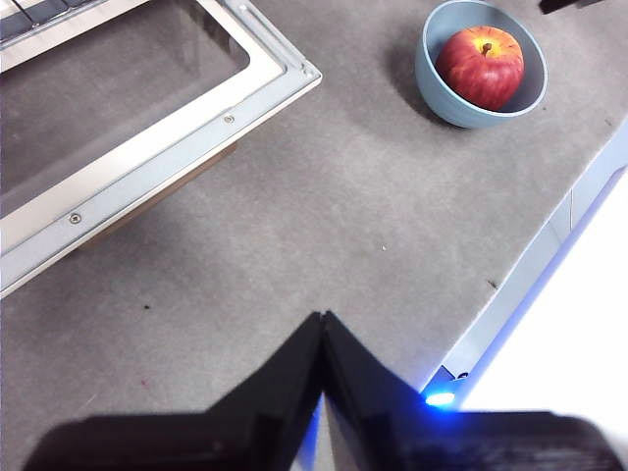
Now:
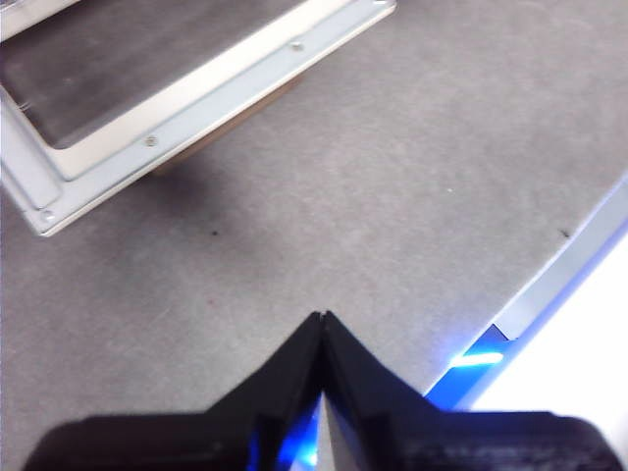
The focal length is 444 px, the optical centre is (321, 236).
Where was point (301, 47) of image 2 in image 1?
[233, 118]
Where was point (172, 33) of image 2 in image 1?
[99, 103]
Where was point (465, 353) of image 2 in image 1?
hidden
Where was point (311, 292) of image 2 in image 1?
[251, 362]
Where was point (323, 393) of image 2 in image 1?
on the gripper
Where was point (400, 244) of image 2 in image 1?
[340, 305]
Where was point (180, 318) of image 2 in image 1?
[110, 403]
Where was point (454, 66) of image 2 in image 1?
[381, 130]
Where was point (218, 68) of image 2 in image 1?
[147, 140]
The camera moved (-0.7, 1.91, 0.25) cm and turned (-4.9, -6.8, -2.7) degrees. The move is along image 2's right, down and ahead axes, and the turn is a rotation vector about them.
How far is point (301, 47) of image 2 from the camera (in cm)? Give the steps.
Match in image 1: (233, 118)
Lens distortion: small
Without the rotation = (233, 118) rotated by (4.9, 6.8, 2.7) degrees = (292, 76)
Disparity in y = 76 - 47 = 29 px
Pixels from centre = 76 - 236 = -160 px
Depth = (focal length * move down - pixels from centre * move ahead) / disparity = (444 * 1.91 - (-160) * 0.25) / 29 = (848.04 - (-40)) / 29 = 888.04 / 29 = 30.6 cm
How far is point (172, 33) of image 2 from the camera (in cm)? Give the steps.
Match in image 1: (99, 103)
Lens distortion: small
Without the rotation = (99, 103) rotated by (4.9, 6.8, 2.7) degrees = (163, 59)
Disparity in y = 59 - 33 = 26 px
Pixels from centre = 59 - 236 = -177 px
Depth = (focal length * move down - pixels from centre * move ahead) / disparity = (444 * 1.91 - (-177) * 0.25) / 26 = (848.04 - (-44.25)) / 26 = 892.29 / 26 = 34.3 cm
